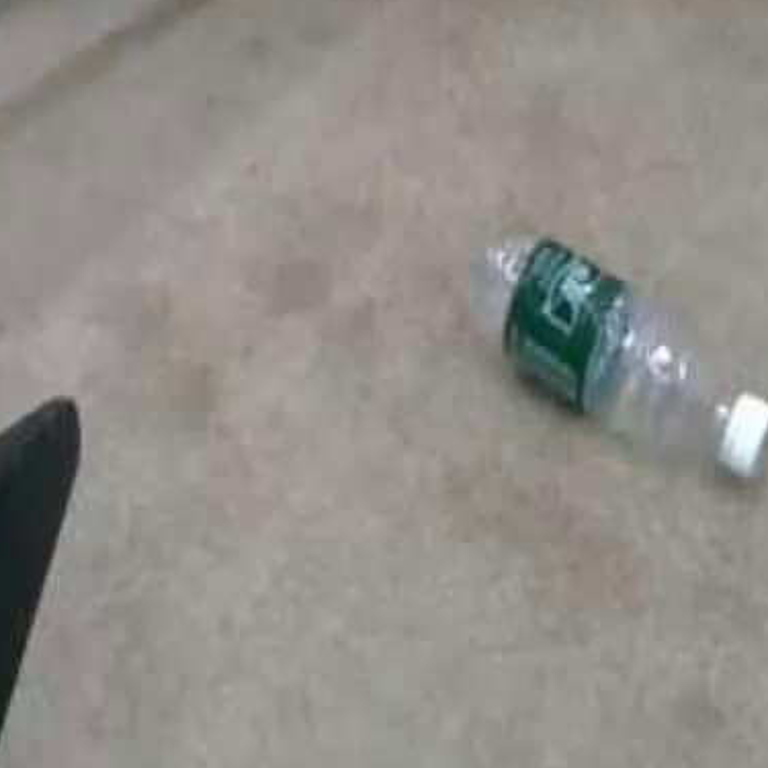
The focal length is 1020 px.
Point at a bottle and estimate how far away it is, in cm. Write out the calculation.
Position in the image: (584, 340)
Edge pixels: (477, 266), (763, 457)
Span in pixels = √((763 - 477)² + (457 - 266)²) = 344 px
True span ≈ 18.0 cm
Depth = focal length × true span / span in pixels = 1020 × 18.0 / 344 = 53.4 cm
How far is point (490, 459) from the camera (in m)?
0.56
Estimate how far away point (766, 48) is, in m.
0.89
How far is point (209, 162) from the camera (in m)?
0.77
